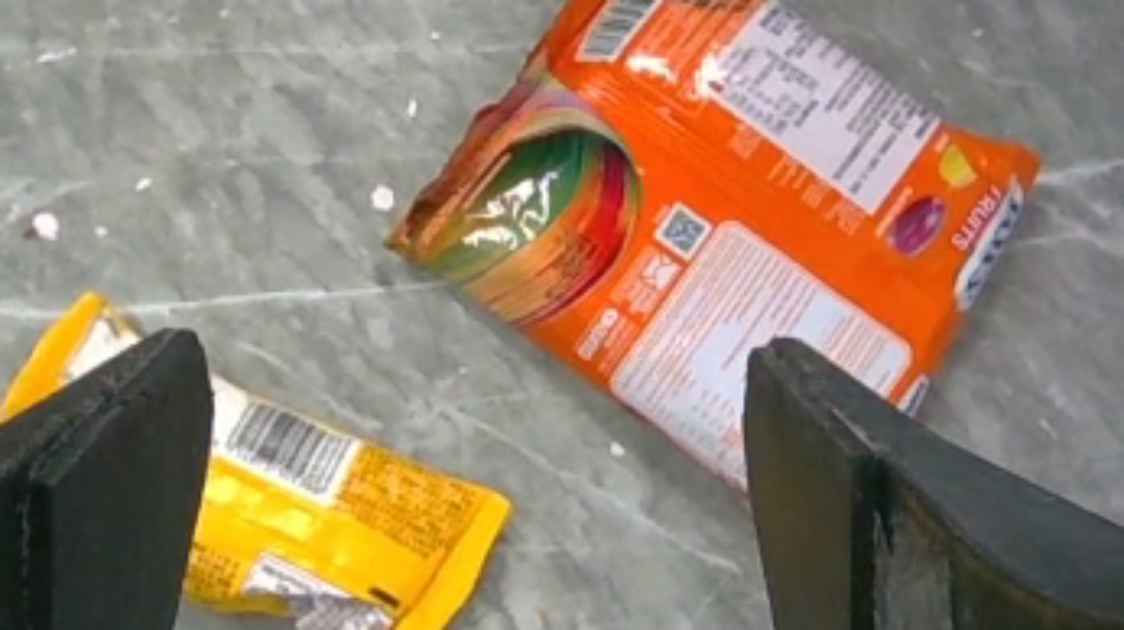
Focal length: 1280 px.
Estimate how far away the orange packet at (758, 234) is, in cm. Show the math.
True span ≈ 14.1 cm
Edge pixels: (521, 69), (940, 360)
Apparent span = √((940 − 521)² + (360 − 69)²) = 510 px
Distance = focal length × true span ÷ apparent span = 1280 × 14.1 ÷ 510 = 35.4 cm
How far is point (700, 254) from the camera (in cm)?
34.5
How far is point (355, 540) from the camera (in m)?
0.321
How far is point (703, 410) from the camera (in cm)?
34.0
